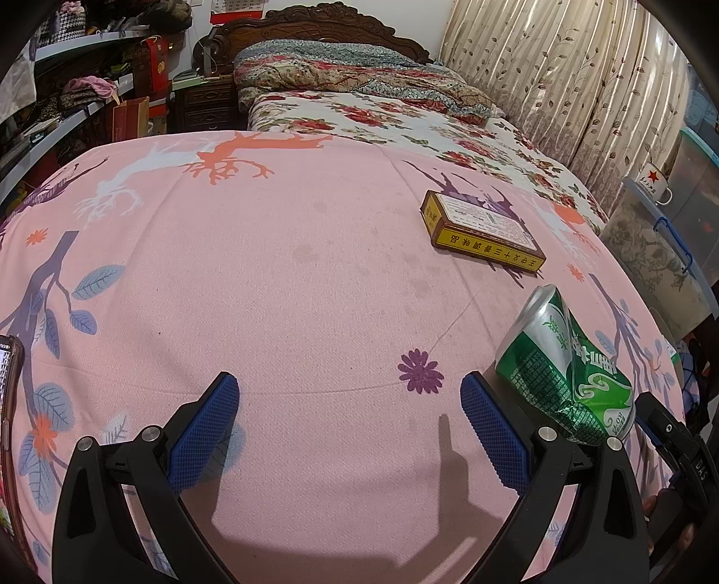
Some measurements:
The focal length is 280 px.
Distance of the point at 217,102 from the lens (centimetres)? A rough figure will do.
That's 115 centimetres.
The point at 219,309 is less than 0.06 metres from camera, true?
no
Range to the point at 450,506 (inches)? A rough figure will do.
It's roughly 4 inches from the lens.
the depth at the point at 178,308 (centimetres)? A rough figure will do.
About 13 centimetres from the camera.
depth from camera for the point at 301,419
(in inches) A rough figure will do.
4 inches from the camera.
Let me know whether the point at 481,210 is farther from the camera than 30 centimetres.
no
